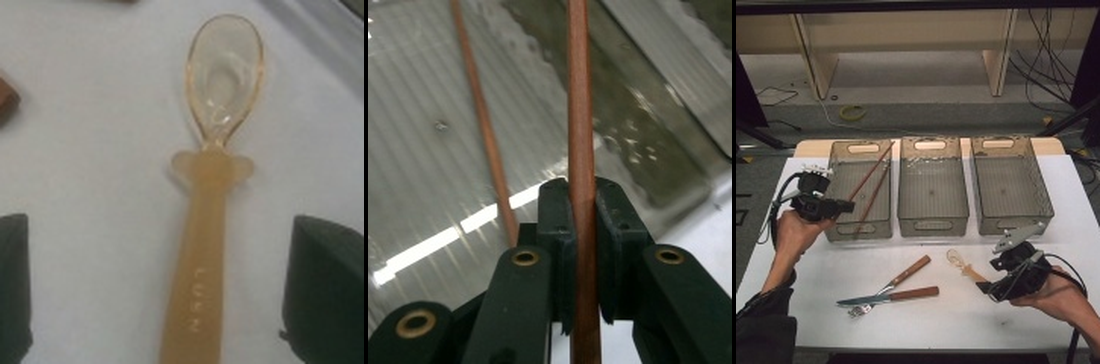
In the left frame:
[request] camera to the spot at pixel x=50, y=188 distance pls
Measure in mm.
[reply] 180mm.
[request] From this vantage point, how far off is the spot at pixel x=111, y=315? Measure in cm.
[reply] 16.5cm.
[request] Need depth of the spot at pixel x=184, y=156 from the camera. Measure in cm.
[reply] 18.1cm.
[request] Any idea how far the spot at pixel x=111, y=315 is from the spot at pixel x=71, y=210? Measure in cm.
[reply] 4.0cm.
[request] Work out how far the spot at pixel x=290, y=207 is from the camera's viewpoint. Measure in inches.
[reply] 7.2in.
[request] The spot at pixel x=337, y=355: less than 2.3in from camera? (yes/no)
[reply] No.
